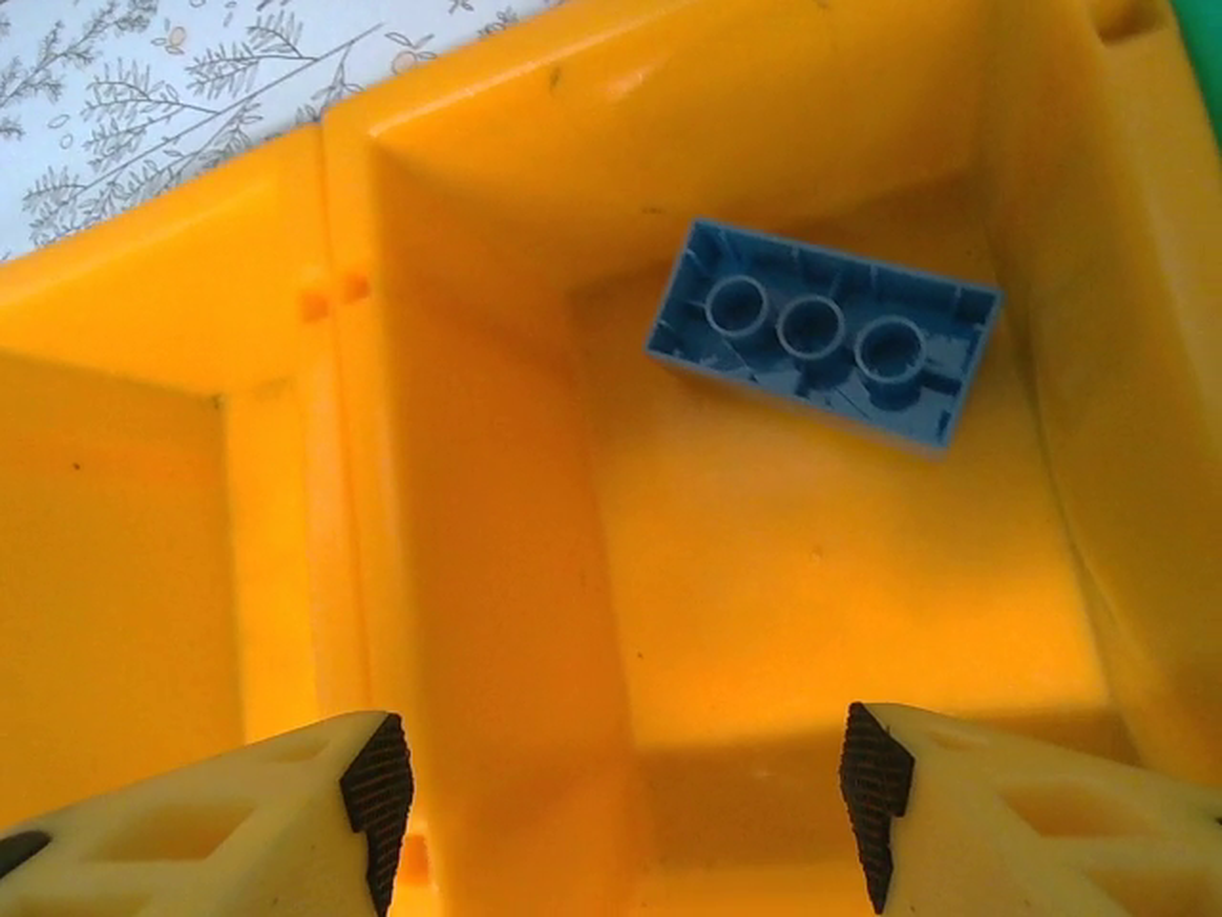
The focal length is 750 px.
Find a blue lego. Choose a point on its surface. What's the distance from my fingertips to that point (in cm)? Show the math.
Where the fingertips would meet: pixel (626, 742), depth ≈ 9.3 cm
Blue lego: pixel (871, 342), depth ≈ 14.5 cm
Ahead = object depth - fingertip depth = 14.5 - 9.3 = 5.2 cm
Right of the fingertips ≈ 4.9 cm
Down from the fingertips ≈ -5.8 cm
Total distance = sqrt(ahead^2 + right^2 + down^2) = sqrt(5.2^2 + 4.9^2 + (-5.8)^2) = 9.2 cm
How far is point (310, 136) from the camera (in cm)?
13.0
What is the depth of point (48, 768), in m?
0.185
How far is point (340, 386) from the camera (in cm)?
12.1
